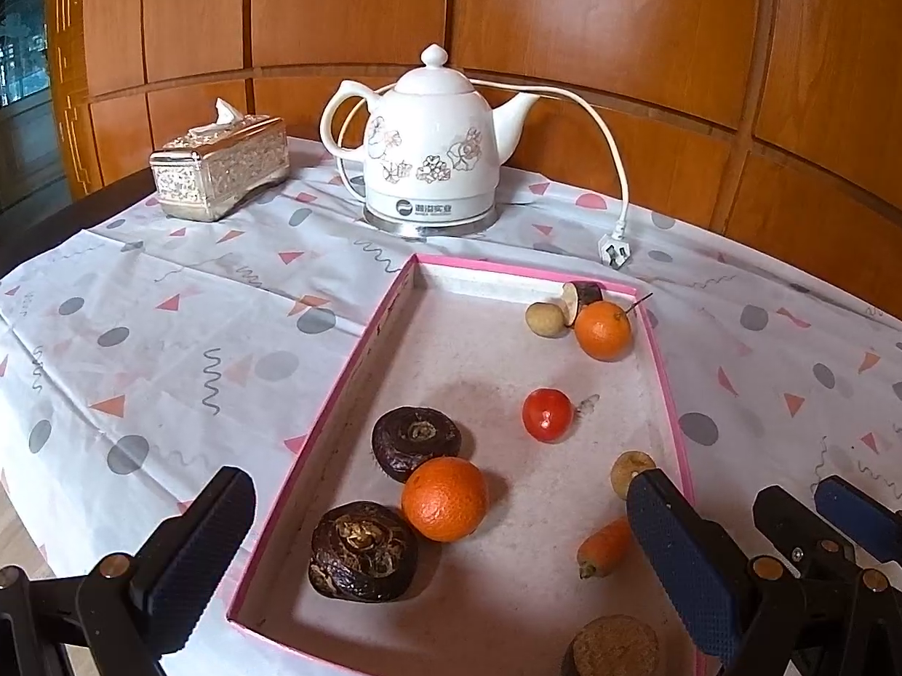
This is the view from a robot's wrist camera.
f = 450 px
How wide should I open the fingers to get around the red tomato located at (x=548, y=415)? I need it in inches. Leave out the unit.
1.2

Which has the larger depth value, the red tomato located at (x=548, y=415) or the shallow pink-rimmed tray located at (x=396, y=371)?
shallow pink-rimmed tray

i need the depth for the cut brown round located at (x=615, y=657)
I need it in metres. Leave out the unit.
0.125

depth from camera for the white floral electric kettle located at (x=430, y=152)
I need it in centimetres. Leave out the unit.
39.7

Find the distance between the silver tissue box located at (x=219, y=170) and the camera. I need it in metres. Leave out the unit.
0.464

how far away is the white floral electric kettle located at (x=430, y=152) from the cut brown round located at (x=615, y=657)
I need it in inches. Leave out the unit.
16.0

